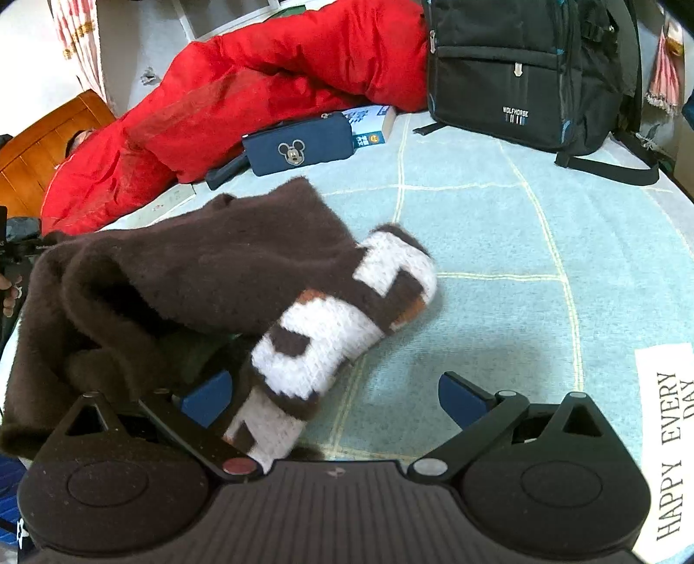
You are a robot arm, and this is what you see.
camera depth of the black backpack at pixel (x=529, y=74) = 30.4 cm
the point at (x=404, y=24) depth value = 40.6 cm
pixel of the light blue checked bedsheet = (x=499, y=269)
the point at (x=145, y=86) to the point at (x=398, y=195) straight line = 221.9 cm
